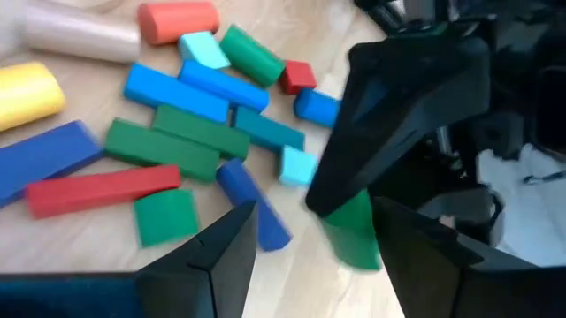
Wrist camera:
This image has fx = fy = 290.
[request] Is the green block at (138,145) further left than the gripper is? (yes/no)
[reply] Yes.
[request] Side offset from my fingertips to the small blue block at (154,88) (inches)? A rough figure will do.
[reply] Maybe 4 in to the left.
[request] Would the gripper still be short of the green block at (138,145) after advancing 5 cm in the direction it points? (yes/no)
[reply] Yes.
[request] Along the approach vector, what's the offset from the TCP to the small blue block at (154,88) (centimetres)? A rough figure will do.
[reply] Around 12 cm forward.
